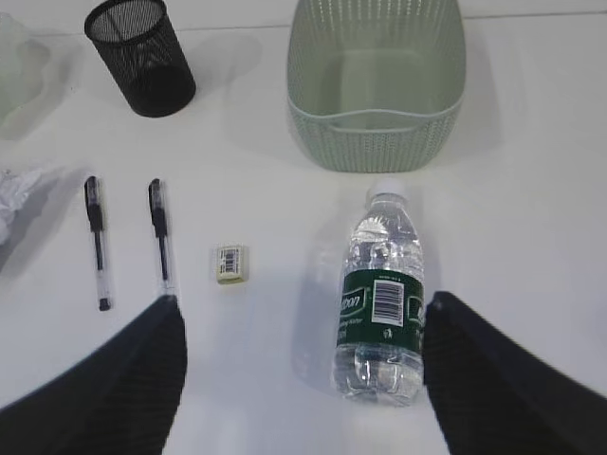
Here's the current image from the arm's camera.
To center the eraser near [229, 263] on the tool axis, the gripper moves 2.2 inches to the left and 5.3 inches down.
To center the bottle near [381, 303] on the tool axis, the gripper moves 2.3 inches to the right and 4.6 inches down.
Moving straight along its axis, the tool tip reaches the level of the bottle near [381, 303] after 6.4 inches.
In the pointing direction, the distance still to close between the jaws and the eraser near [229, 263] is 9.8 inches.
